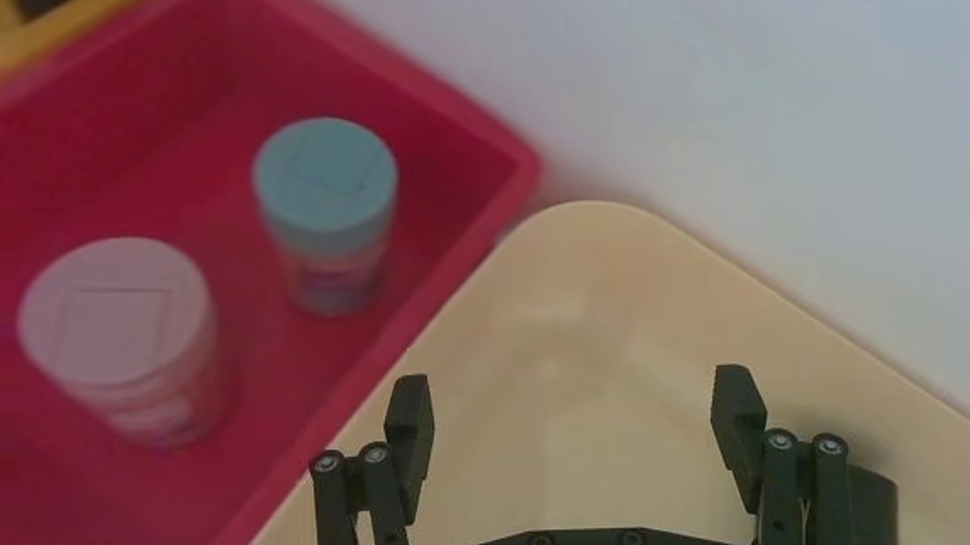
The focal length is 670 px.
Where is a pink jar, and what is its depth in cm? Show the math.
Position in the image: (119, 316)
Edge pixels: (78, 400), (199, 272)
Apparent span = sqrt((199 - 78)^2 + (400 - 272)^2) = 176 px
True span: about 5.0 cm
Depth = focal length * true span / apparent span = 670 * 5.0 / 176 = 19.0 cm
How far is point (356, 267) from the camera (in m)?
0.259
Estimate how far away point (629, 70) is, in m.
0.250
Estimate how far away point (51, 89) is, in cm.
24.9
